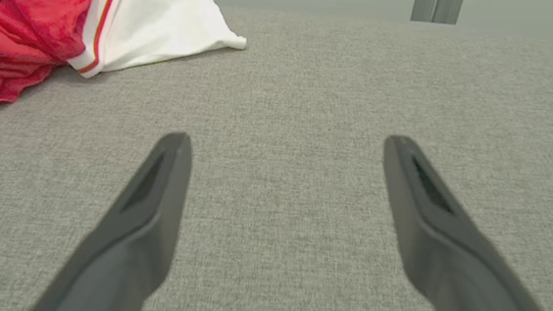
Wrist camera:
(1) Can you tell how far point (516, 303) is from the camera? No need to be exact.
Solution: It's about 7 cm away.
(2) Can you tell how far point (450, 226) is from the camera? No need to be exact.
Solution: It's about 8 cm away.
(3) Can you tell how far point (430, 105) is from the camera? No need to be exact.
Solution: It's about 32 cm away.
